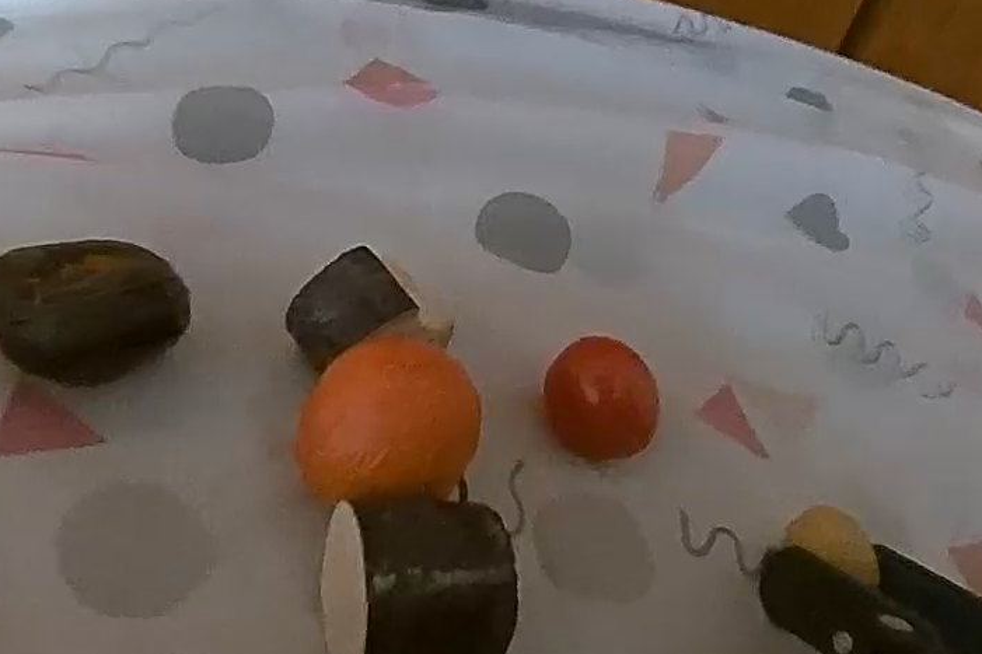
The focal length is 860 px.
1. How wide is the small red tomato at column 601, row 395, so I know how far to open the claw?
For the small red tomato at column 601, row 395, the width is 0.028 m.
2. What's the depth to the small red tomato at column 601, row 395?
The photo places the small red tomato at column 601, row 395 at a depth of 0.201 m.
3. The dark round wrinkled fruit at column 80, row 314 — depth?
The estimated depth of the dark round wrinkled fruit at column 80, row 314 from the camera is 0.170 m.
